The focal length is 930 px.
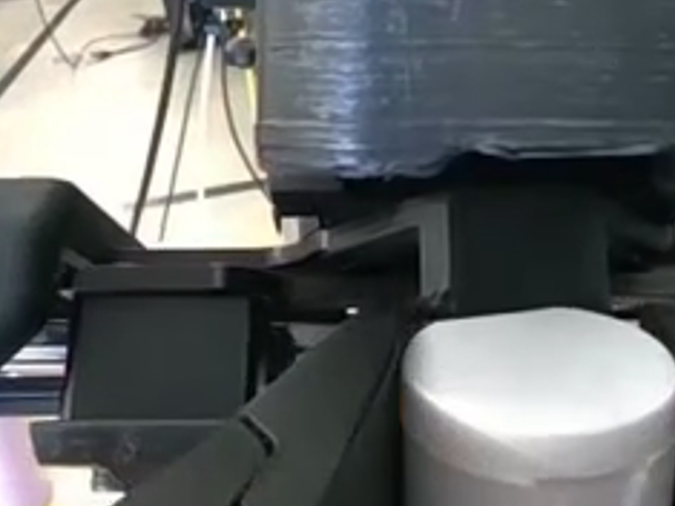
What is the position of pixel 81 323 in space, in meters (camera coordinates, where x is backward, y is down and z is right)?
(-0.122, 0.009, -0.032)

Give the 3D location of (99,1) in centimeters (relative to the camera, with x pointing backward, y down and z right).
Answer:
(-481.1, -128.7, -120.2)

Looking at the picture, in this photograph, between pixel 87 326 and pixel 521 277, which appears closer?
pixel 521 277

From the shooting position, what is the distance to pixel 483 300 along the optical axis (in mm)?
101

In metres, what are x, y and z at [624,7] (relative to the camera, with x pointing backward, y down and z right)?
(-0.069, -0.019, 0.022)

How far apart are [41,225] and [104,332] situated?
0.015 meters

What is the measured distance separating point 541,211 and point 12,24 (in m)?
5.000

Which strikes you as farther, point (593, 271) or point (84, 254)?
point (84, 254)

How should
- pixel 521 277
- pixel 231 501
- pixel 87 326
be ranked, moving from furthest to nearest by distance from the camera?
pixel 87 326 > pixel 521 277 > pixel 231 501

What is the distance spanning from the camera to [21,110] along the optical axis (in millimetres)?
3629

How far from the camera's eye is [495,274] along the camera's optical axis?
0.102 m

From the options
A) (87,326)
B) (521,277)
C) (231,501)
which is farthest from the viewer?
(87,326)

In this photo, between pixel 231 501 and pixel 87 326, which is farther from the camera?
pixel 87 326

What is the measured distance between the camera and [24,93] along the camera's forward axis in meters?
3.794

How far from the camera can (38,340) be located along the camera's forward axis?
4.92 inches

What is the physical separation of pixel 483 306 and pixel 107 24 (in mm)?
4583

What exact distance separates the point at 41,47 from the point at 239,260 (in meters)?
4.491

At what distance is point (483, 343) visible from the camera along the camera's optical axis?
0.291 ft

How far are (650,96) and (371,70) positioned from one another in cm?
2.2

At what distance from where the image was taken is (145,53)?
3993mm

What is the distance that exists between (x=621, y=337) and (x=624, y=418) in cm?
1.2

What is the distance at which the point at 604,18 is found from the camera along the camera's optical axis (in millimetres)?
70

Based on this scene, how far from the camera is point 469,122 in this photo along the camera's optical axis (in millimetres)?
74
